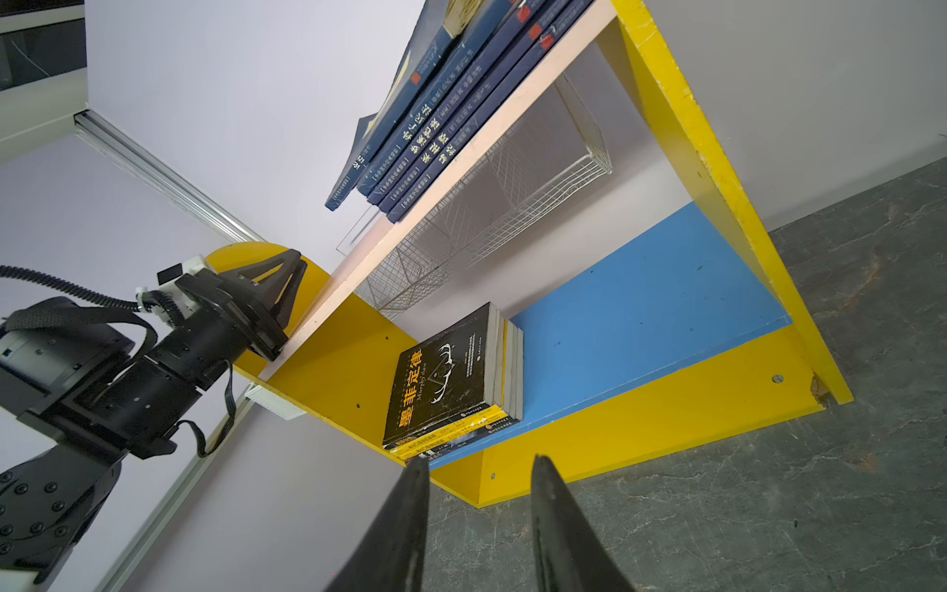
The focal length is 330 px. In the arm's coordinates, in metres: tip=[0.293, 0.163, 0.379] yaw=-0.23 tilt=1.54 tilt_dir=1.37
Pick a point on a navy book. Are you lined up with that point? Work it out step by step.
Navy book: at (432, 31)
Spot straight below the gripper: below the image
Gap right in the image ≈ 0.065 m
Gap up in the image ≈ 0.173 m
Image right, in the arm's axes = (cos(yaw), sin(yaw)) = (cos(-0.23), sin(-0.23)) = (0.974, -0.228)
Image up, in the arm's axes = (-sin(yaw), cos(yaw)) = (0.228, 0.974)
Move = gap right * image right + gap up * image up = 0.065 * (0.974, -0.228) + 0.173 * (0.228, 0.974) = (0.103, 0.154) m
Target = tip + move = (0.293, 0.163) + (0.103, 0.154) = (0.396, 0.317) m
Distance to move = sqrt(0.103^2 + 0.154^2) = 0.185 m
Lined up (within 0.02 m)? 0.185 >= 0.02, so no
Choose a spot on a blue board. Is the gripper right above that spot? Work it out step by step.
Blue board: at (672, 301)
Spot straight below the gripper: below the image
Gap right in the image ≈ 0.082 m
Gap up in the image ≈ 0.243 m
Image right, in the arm's axes = (cos(yaw), sin(yaw)) = (cos(-0.23), sin(-0.23)) = (0.974, -0.228)
Image up, in the arm's axes = (-sin(yaw), cos(yaw)) = (0.228, 0.974)
Move = gap right * image right + gap up * image up = 0.082 * (0.974, -0.228) + 0.243 * (0.228, 0.974) = (0.135, 0.218) m
Target = tip + move = (0.293, 0.163) + (0.135, 0.218) = (0.428, 0.381) m
Distance to move = sqrt(0.135^2 + 0.218^2) = 0.256 m
Lined up (within 0.02 m)? 0.256 >= 0.02, so no
